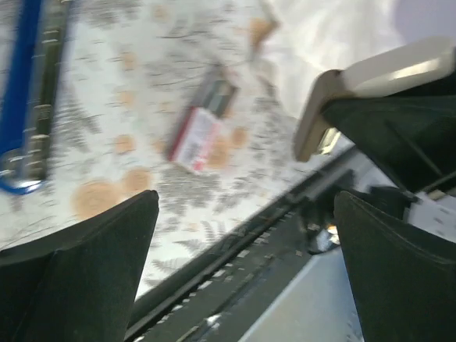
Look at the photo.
Does the blue stapler at column 30, row 94 sit on the left-hand side of the gripper in this picture? Reply YES or NO.
Answer: YES
How far forward, along the gripper's axis, is the blue stapler at column 30, row 94 from the tips of the jaws (centimetres)? Digits only.
Answer: 9.4
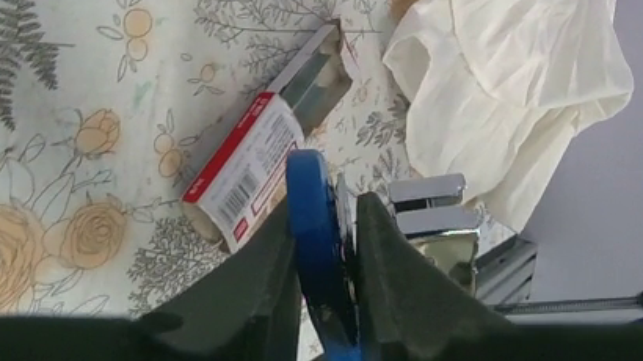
Does the red label at column 237, row 134 sit on the left-hand side of the gripper in this picture? Reply YES or NO.
Answer: YES
How far forward, along the gripper's axis, is the red label at column 237, row 134 from the tips of the jaws (centimetres)? Digits only.
Answer: 9.2
